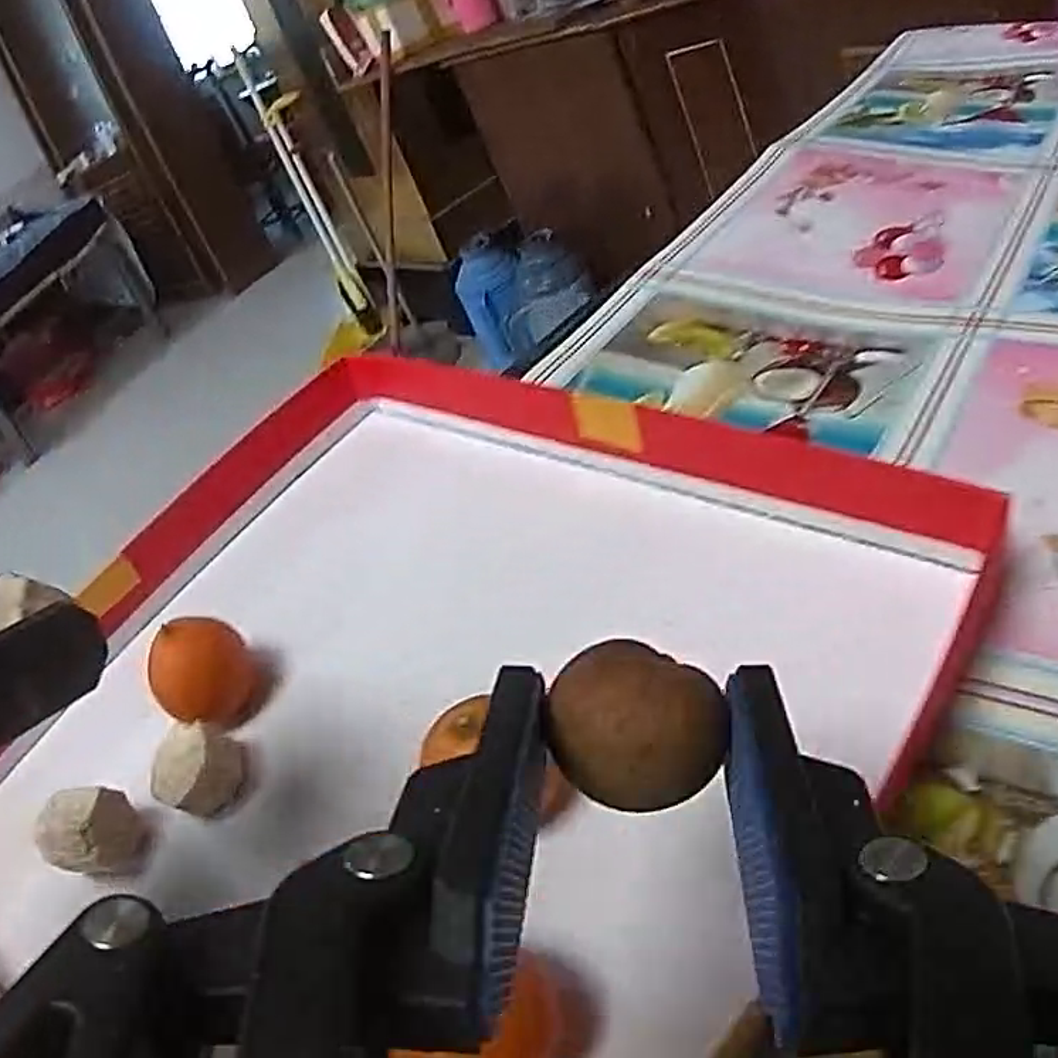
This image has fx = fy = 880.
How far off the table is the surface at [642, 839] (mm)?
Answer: 0 millimetres.
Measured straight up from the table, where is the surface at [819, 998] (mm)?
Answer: 91 millimetres.
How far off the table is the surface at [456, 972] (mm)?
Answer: 99 millimetres.
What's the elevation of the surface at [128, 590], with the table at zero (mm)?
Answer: 16 millimetres.
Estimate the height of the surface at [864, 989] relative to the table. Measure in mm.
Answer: 89 millimetres.
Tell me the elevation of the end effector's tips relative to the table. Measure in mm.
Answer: 63 millimetres.
